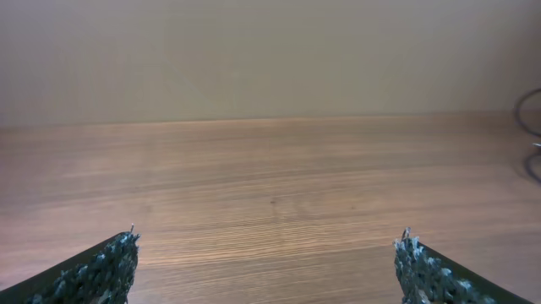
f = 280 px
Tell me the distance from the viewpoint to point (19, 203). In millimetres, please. 361mm.
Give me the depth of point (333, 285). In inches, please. 10.7in.
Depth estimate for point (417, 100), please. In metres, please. 0.678m.
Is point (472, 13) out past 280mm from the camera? Yes.
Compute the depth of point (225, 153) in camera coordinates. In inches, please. 19.3in.
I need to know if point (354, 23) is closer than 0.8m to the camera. Yes.
